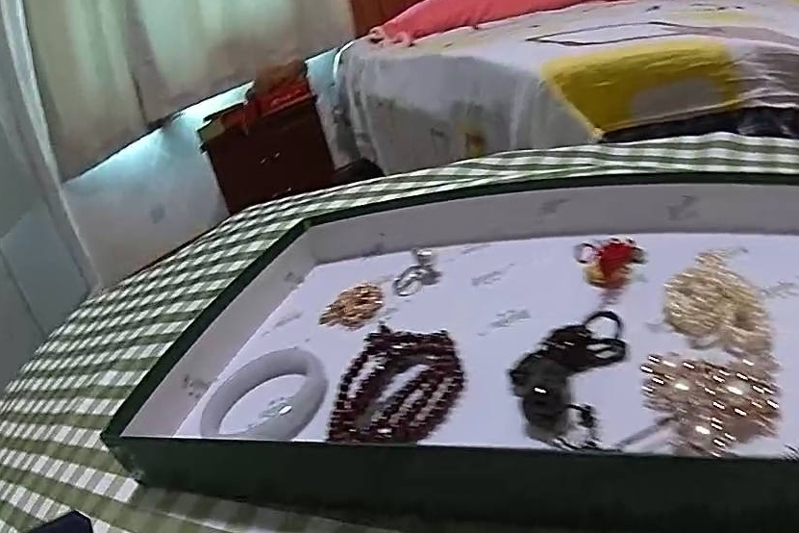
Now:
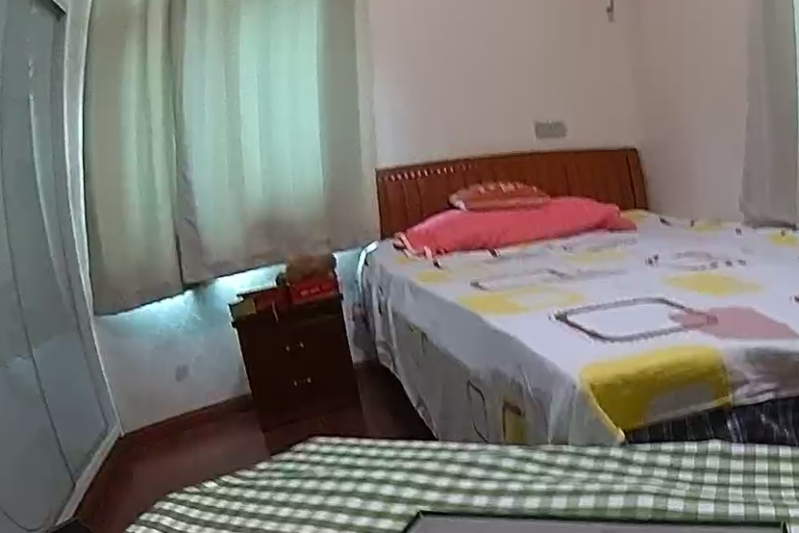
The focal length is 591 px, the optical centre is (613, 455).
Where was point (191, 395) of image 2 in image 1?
[170, 233]
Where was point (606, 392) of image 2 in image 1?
[575, 83]
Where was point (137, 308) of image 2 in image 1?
[102, 162]
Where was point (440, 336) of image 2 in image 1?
[405, 95]
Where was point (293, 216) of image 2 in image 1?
[257, 33]
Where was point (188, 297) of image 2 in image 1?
[156, 137]
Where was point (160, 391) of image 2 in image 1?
[137, 236]
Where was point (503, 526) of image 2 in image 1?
[412, 217]
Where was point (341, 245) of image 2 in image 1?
[313, 51]
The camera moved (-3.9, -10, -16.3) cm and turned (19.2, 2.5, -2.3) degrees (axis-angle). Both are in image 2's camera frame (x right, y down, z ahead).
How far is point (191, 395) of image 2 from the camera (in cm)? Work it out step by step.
Match in image 1: (170, 233)
Lens distortion: too large to triangulate
Estimated depth ≈ 216.8 cm
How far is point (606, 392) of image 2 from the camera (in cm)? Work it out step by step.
Match in image 1: (575, 83)
Lens distortion: too large to triangulate
Estimated depth ≈ 73.7 cm
